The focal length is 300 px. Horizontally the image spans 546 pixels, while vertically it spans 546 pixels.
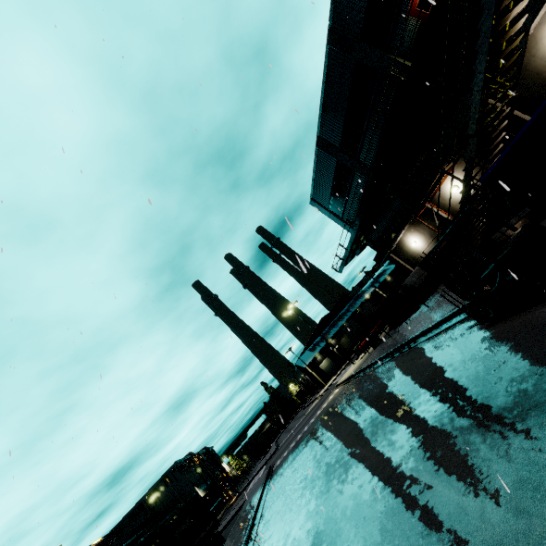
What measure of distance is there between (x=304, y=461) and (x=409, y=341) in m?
8.98

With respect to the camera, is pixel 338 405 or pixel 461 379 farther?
pixel 338 405

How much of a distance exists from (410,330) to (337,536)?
11.8 metres

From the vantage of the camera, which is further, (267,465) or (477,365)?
(267,465)

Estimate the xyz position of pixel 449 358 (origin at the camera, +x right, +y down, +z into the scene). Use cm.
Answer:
(491, 236, 804)

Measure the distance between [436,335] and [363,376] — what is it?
11617 mm

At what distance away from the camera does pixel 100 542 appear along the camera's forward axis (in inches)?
1277

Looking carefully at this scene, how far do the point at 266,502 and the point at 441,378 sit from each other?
15.7 metres

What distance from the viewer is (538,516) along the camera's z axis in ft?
8.79

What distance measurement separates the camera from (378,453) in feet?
24.4

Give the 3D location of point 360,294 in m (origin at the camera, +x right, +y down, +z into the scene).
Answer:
(21.22, 5.14, 70.31)

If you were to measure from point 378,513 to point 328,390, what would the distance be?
41.9 m

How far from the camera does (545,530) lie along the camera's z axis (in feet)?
8.31

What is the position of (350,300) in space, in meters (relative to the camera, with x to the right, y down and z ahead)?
(19.25, 6.63, 72.11)

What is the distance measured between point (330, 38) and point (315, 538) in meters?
24.3

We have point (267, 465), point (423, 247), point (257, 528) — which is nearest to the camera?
point (257, 528)

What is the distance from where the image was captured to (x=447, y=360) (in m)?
8.06

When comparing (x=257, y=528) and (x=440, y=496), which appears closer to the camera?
(x=440, y=496)

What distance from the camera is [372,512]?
5491 millimetres

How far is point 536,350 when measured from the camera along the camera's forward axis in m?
4.68

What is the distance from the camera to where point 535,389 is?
13.2 ft

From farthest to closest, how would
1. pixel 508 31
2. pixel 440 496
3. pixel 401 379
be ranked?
pixel 401 379, pixel 508 31, pixel 440 496

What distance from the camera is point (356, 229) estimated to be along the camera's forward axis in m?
25.1
